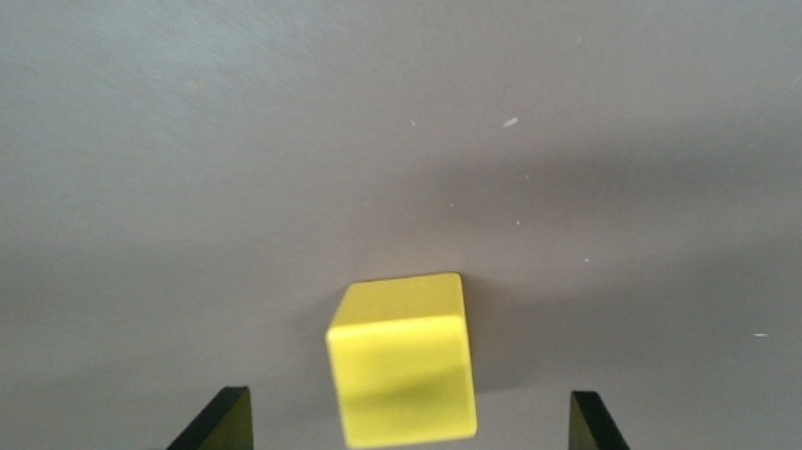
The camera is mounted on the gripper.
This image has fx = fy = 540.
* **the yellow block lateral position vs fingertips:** 0.2 inches to the left
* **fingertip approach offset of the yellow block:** 0.9 inches
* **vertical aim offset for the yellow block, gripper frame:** 0.2 inches up
